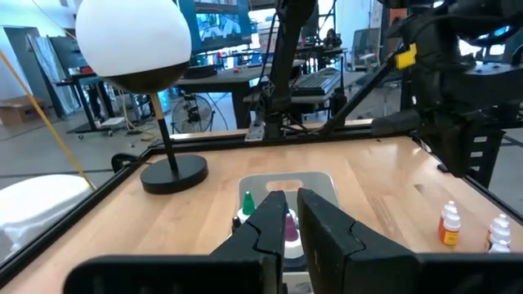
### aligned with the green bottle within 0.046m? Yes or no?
No.

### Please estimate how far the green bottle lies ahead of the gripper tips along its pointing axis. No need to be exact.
~0.17m.

